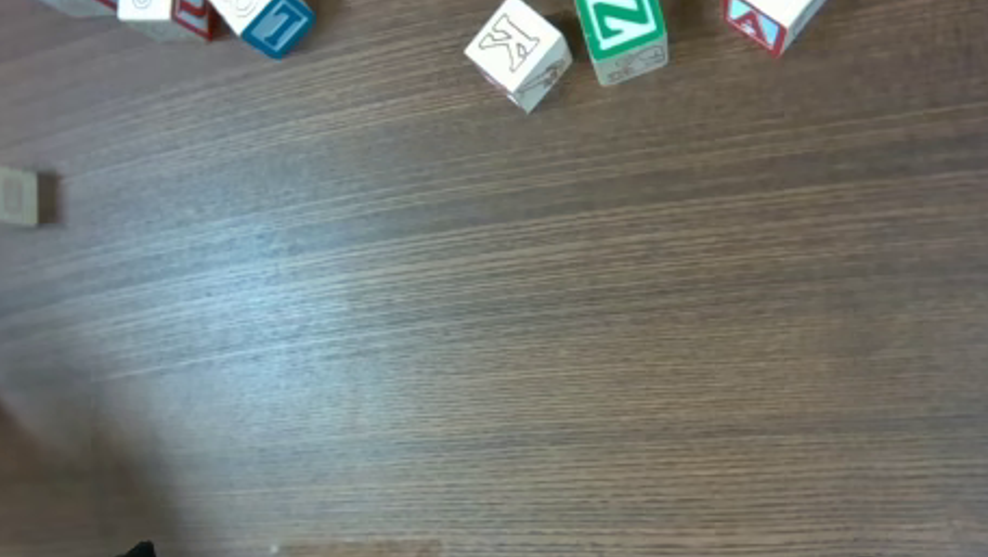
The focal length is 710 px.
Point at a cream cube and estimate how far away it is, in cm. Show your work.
Pixel: (518, 50)
Opposite edges: (488, 24), (556, 84)
Span in the image = sqrt((556 - 488)^2 + (84 - 24)^2) = 91 px
Physical span ≈ 3.7 cm
Depth = focal length * physical span / span in the image = 710 * 3.7 / 91 = 28.9 cm
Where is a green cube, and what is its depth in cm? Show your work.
Pixel: (620, 3)
Opposite edges: (585, 39), (661, 14)
Span in the image = sqrt((661 - 585)^2 + (39 - 14)^2) = 80 px
Physical span ≈ 3.0 cm
Depth = focal length * physical span / span in the image = 710 * 3.0 / 80 = 26.6 cm
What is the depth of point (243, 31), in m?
0.311
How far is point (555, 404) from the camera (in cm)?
30.8
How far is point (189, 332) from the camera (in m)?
0.355
